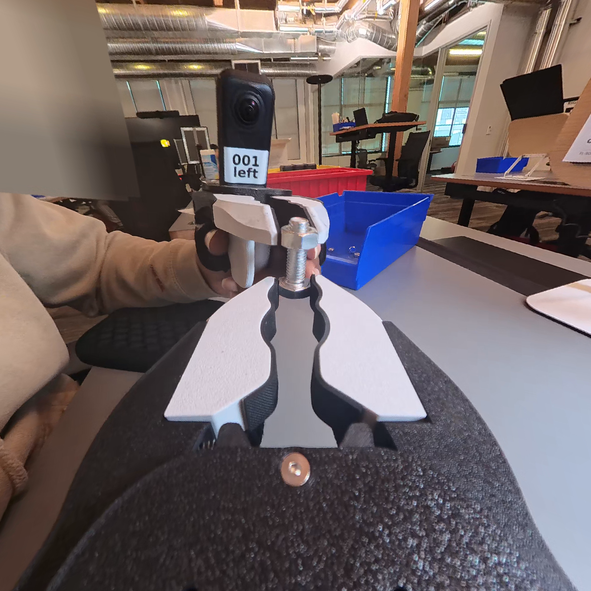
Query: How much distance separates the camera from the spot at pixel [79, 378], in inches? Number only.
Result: 15.2
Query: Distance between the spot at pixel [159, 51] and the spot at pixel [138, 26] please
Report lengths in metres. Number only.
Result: 0.503
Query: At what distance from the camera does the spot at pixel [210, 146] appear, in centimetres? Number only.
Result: 253.0
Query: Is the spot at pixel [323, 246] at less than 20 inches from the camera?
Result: Yes.
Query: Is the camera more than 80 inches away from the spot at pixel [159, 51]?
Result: Yes.
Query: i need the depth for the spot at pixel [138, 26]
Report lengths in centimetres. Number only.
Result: 387.1
